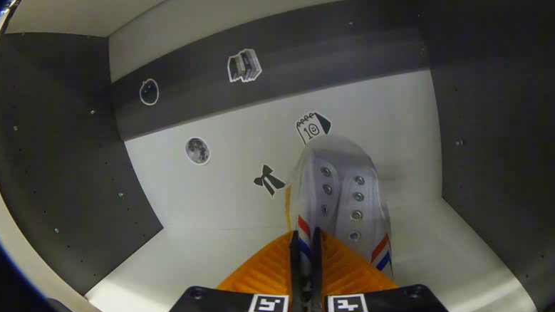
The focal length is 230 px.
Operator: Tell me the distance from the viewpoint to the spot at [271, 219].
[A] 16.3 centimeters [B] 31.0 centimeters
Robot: [B] 31.0 centimeters
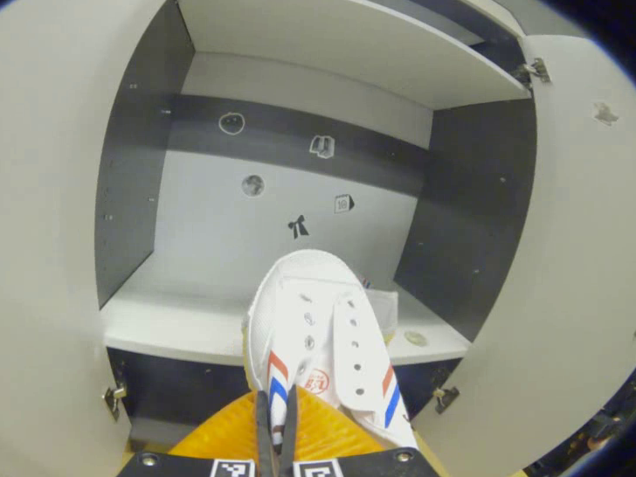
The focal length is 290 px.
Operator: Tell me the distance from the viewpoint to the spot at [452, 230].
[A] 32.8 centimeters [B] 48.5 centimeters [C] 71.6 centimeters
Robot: [B] 48.5 centimeters
